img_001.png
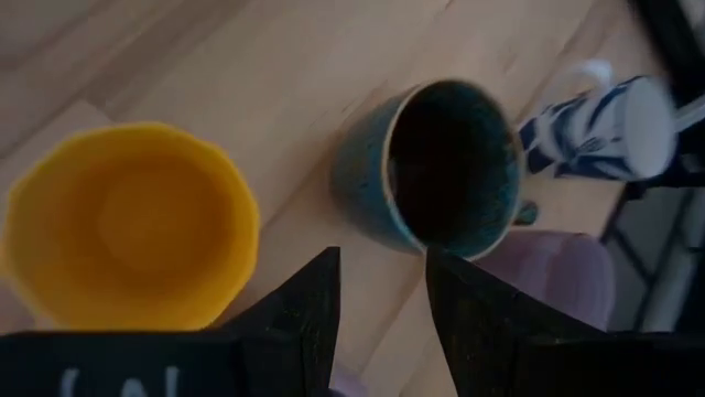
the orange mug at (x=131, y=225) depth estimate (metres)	0.216
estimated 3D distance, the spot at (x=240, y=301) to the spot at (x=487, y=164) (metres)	0.191
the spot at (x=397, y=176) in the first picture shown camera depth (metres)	0.294
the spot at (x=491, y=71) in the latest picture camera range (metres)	0.358
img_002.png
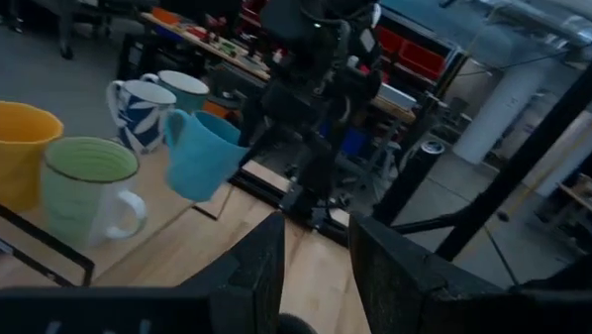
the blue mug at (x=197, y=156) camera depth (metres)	0.396
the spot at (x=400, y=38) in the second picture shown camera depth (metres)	3.833
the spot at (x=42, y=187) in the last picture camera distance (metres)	0.303
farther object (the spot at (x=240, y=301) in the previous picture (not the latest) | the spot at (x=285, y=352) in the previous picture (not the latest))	spot at (x=240, y=301) in the previous picture (not the latest)
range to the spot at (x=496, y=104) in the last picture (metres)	5.067
